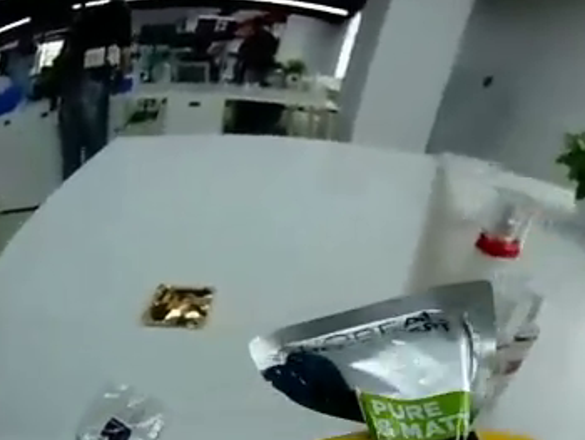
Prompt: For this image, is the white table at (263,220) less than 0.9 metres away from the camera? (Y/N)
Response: Y

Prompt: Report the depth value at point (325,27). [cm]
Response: 506.7 centimetres from the camera.

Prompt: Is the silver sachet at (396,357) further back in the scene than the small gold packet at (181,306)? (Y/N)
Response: N

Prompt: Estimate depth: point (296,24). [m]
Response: Approximately 4.999 metres.

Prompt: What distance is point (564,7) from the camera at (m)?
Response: Close to 1.914 metres.

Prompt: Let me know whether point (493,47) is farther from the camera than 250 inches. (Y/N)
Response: N

